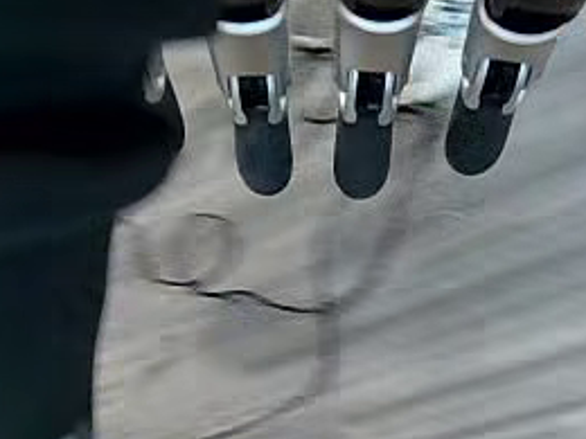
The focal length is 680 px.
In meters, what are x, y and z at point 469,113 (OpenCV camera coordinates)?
(0.039, -0.023, 0.157)

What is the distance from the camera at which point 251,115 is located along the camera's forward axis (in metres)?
0.18

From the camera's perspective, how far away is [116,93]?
0.05 metres

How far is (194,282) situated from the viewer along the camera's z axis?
0.81m

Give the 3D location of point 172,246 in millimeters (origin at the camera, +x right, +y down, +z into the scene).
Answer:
(-149, 35, 857)

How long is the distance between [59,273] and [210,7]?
25 millimetres

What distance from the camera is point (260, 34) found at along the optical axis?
0.505ft

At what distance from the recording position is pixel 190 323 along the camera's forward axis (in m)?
0.79

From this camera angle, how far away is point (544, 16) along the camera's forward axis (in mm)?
113

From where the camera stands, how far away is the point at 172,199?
0.89 metres

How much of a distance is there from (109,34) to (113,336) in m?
0.83

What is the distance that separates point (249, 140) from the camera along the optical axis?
0.19m

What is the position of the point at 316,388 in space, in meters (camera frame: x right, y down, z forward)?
(0.023, 0.169, 0.666)

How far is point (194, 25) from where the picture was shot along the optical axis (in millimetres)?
54
